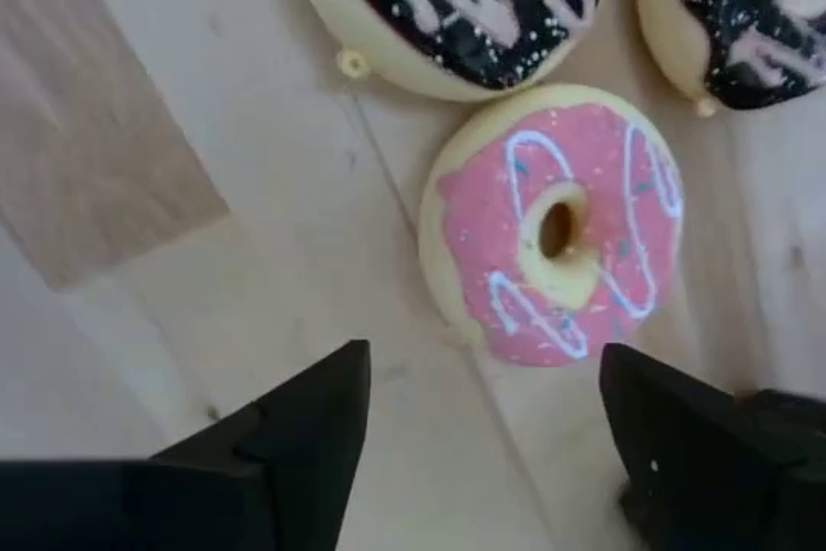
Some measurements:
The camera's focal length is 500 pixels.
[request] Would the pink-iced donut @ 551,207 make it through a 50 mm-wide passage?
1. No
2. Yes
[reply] 1. No
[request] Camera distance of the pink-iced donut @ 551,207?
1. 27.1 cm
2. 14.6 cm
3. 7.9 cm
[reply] 2. 14.6 cm
